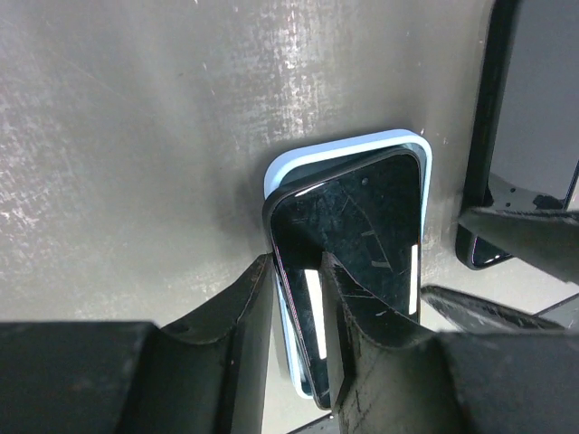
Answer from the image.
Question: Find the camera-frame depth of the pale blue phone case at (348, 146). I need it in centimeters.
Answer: Estimated at 14.0 cm.

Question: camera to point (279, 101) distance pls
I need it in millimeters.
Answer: Roughly 131 mm from the viewpoint.

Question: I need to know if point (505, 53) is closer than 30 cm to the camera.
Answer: Yes

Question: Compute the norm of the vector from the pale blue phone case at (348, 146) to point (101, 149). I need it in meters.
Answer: 0.089 m

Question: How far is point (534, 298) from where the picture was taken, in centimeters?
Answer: About 28.4 cm.

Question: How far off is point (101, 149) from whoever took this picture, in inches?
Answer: About 4.6 in from the camera.

